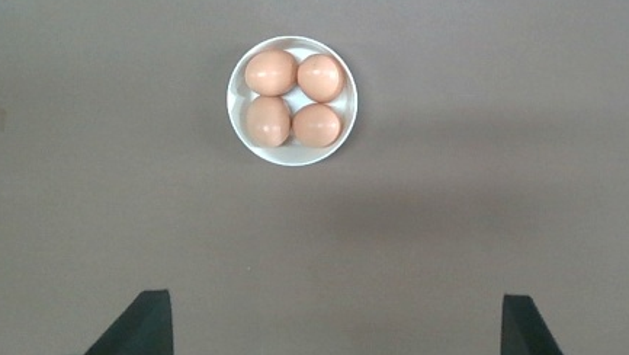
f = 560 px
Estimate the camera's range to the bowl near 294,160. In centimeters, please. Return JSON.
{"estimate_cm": 52.4}
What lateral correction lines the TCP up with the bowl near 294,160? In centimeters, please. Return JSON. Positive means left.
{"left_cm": 6.6}
